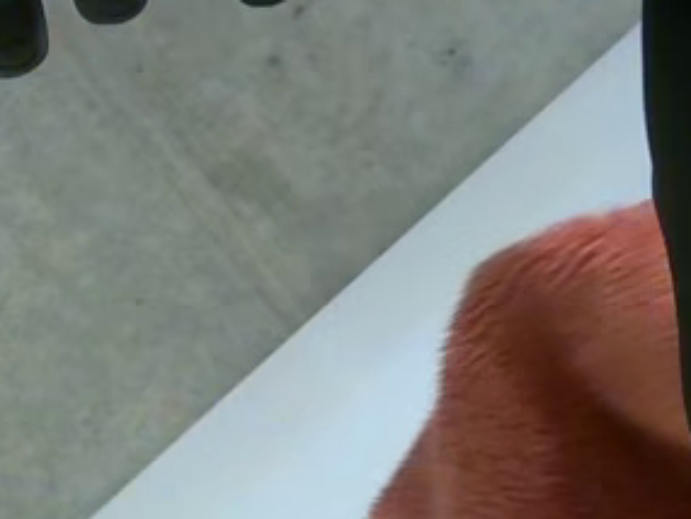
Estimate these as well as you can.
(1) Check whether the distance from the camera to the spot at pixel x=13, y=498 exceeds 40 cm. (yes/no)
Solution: Yes.
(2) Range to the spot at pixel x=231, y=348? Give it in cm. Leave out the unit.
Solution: 64.9
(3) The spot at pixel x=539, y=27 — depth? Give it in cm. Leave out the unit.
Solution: 74.2
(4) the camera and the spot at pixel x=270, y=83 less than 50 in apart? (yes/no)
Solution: Yes.
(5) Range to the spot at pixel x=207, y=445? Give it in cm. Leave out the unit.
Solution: 57.4
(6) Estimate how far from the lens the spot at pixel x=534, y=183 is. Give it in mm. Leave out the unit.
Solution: 587
